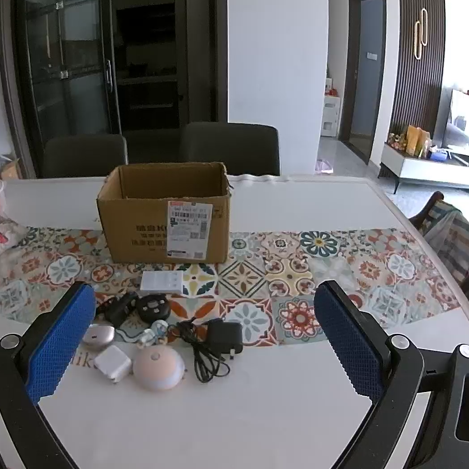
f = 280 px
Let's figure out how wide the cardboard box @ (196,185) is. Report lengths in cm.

22.6 centimeters

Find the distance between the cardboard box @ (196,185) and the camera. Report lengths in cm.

59.0 centimeters

